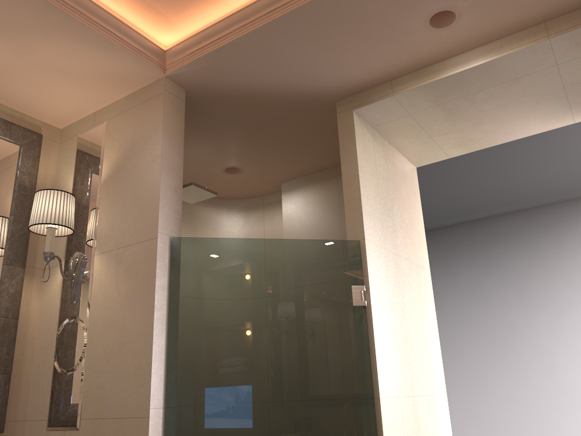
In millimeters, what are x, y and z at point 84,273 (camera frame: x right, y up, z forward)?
(-865, -231, 2164)

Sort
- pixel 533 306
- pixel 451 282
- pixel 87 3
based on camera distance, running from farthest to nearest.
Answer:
pixel 451 282
pixel 533 306
pixel 87 3

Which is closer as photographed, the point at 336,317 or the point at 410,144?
the point at 410,144

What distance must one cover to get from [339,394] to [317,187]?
2.83m

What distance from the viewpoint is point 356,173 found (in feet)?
7.49

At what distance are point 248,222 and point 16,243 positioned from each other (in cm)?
158

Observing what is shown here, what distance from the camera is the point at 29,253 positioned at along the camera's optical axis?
231cm

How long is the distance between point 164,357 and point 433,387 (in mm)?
1322

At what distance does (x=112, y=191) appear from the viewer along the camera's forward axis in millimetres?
2206

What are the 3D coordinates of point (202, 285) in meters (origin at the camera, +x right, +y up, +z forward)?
(-0.93, -0.72, 5.51)

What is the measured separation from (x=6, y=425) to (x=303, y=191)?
196 cm

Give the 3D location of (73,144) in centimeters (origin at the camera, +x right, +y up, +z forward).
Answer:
(-104, 35, 248)

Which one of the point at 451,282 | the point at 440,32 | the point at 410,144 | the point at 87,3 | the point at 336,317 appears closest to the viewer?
the point at 87,3

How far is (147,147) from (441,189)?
8.32 feet

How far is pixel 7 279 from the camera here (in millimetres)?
2164

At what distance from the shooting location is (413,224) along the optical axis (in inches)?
108

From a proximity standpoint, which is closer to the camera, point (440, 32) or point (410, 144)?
point (440, 32)

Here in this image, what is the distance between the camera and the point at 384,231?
93.6 inches

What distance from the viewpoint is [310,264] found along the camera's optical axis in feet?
19.1

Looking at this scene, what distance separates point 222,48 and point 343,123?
26.2 inches

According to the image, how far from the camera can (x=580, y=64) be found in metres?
2.11

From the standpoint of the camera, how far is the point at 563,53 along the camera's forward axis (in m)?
2.04

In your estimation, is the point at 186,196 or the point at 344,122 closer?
the point at 344,122
